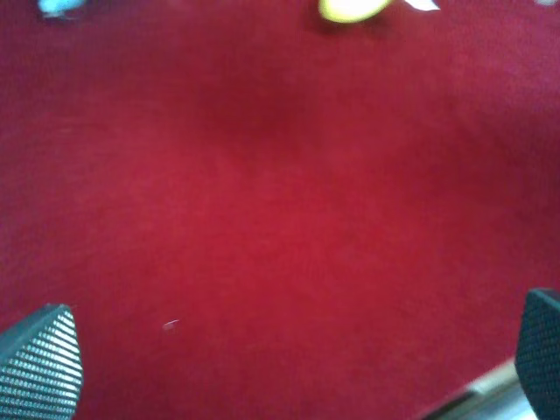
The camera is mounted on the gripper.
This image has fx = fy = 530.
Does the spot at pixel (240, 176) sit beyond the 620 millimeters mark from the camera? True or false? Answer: False
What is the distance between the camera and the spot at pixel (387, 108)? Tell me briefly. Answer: About 426 millimeters from the camera.
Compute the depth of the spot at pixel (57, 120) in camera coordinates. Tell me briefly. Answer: Somewhere near 398 millimeters.
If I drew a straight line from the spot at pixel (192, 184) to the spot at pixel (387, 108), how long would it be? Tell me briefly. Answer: roughly 165 millimeters
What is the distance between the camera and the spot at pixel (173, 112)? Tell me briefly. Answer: Depth: 409 millimeters.
